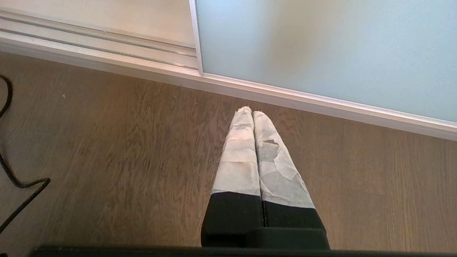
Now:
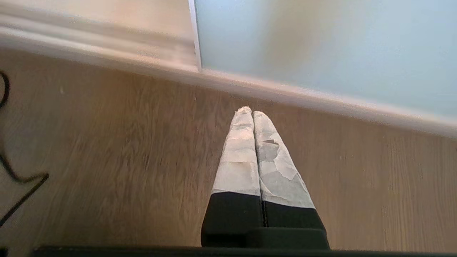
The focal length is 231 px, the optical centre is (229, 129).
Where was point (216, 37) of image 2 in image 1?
[217, 42]
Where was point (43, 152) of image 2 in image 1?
[45, 156]
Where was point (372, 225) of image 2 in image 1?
[376, 229]
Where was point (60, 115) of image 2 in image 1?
[62, 120]
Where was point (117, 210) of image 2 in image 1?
[118, 215]
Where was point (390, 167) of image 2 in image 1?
[393, 171]
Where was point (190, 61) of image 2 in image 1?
[192, 65]
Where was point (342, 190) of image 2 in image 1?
[345, 195]
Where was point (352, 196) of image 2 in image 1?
[355, 201]
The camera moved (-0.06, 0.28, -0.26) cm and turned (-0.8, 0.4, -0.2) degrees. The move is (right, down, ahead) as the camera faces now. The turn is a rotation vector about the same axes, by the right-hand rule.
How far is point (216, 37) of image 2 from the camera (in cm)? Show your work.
Match in image 1: (217, 42)
Lens distortion: small
Corrected for the turn = (217, 42) rotated by (0.8, -0.4, 0.2) degrees = (216, 38)
Disparity in y = 38 − 37 = 1 px, too small to triangulate
Depth by eye ≈ 52.2 cm
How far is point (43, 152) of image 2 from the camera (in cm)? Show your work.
Match in image 1: (45, 156)
Lens distortion: small
Corrected for the turn = (45, 156) rotated by (0.8, -0.4, 0.2) degrees = (43, 152)
Disparity in x = 43 − 43 = 0 px, too small to triangulate
Depth by eye ≈ 65.6 cm
